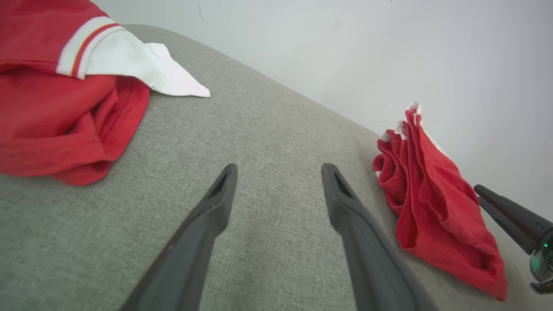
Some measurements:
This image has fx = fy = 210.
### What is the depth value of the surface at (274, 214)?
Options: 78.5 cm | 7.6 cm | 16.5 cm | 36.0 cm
16.5 cm

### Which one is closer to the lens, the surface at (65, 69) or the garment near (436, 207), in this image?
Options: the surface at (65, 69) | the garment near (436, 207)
the surface at (65, 69)

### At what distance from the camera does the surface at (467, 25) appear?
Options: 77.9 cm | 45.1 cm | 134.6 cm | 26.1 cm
45.1 cm

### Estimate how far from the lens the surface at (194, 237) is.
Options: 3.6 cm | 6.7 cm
6.7 cm

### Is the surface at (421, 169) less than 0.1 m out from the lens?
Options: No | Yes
No

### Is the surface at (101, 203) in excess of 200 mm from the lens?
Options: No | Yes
No

